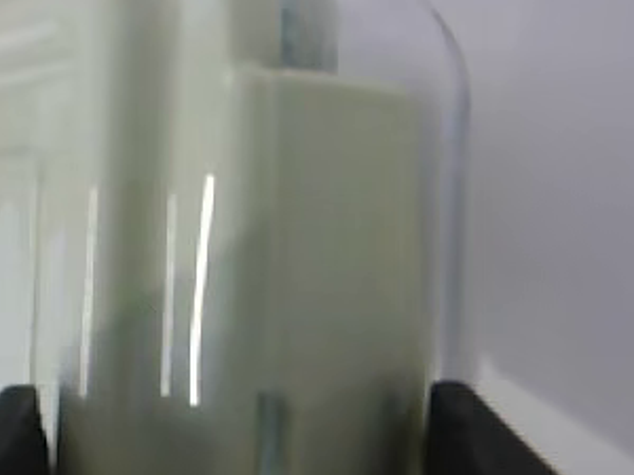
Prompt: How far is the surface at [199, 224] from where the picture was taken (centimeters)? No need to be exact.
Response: approx. 10 centimeters

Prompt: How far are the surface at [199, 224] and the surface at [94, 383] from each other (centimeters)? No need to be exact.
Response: approx. 2 centimeters

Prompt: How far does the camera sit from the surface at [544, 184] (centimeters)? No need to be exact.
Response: approx. 14 centimeters

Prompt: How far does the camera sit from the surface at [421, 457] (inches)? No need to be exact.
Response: approx. 4 inches

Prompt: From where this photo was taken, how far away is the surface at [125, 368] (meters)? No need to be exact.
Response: approx. 0.10 meters

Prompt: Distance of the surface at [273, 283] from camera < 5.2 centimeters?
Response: no

